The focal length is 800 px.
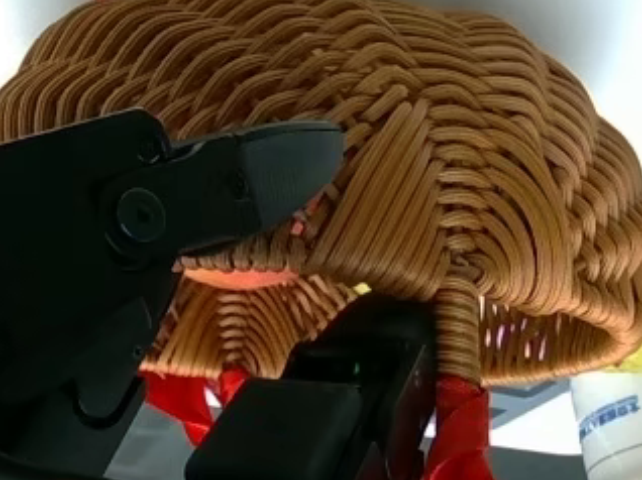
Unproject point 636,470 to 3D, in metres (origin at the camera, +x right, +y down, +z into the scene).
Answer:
(0.147, 0.107, 0.361)

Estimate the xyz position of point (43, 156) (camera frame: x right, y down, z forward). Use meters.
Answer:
(-0.032, -0.009, 0.092)

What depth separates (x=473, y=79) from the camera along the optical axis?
0.160 m

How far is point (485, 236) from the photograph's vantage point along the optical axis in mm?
149

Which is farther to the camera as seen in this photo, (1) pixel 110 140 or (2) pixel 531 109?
(2) pixel 531 109

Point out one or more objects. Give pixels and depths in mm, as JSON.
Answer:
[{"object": "weave", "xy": [441, 128], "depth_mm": 150}]

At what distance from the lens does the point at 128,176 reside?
0.096m

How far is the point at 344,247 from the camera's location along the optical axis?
0.447 ft

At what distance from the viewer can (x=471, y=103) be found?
157 mm

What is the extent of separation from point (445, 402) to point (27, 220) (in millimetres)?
80

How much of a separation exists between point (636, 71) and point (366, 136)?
7.26 inches

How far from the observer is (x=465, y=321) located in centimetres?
14.2

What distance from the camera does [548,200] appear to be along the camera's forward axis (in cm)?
15.5

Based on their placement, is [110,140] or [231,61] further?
[231,61]

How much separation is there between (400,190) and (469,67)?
0.114 ft

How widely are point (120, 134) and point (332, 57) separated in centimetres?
6.5

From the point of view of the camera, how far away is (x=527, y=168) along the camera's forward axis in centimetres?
15.4
